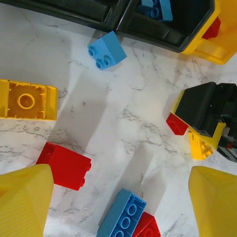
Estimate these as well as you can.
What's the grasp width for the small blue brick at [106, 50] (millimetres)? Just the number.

36

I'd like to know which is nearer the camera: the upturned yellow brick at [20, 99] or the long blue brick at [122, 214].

upturned yellow brick

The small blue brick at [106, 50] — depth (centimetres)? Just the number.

21.0

